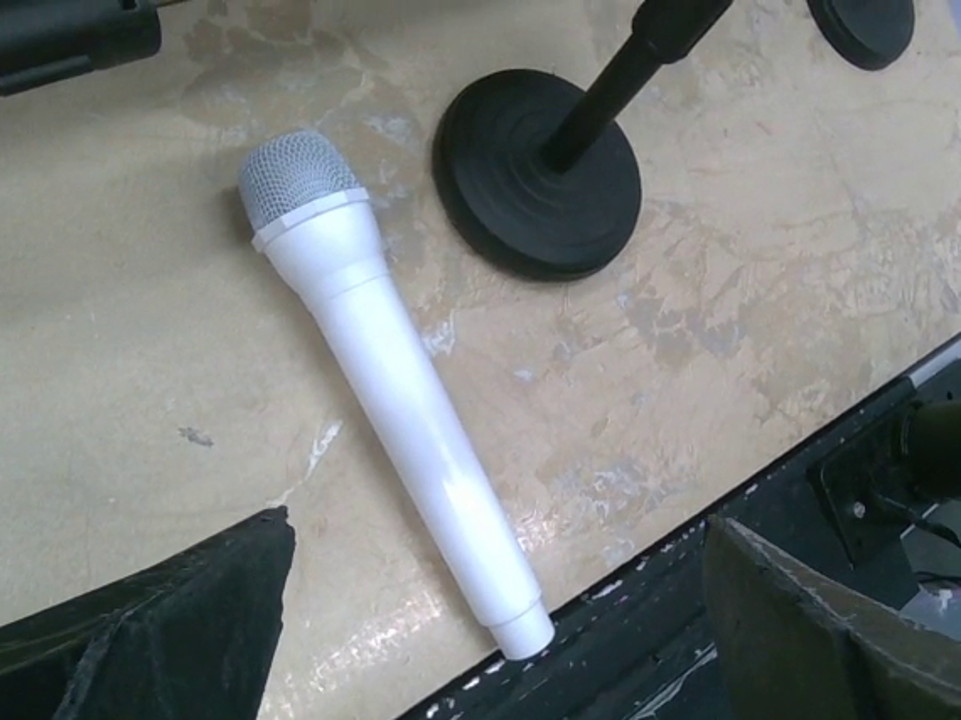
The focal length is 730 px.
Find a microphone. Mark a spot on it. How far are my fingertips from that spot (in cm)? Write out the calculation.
Where the fingertips would meet: pixel (498, 530), depth: about 14.8 cm
Microphone: pixel (304, 194), depth: about 26.8 cm
Forward = object depth - fingertip depth = 26.8 - 14.8 = 12.0 cm
Right of the fingertips: about -7.8 cm
Down from the fingertips: about -10.4 cm
Distance = sqrt(forward^2 + right^2 + down^2) = sqrt(12.0^2 + (-7.8)^2 + (-10.4)^2) = 17.7 cm
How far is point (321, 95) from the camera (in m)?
0.322
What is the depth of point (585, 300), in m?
0.378
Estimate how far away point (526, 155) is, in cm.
35.2
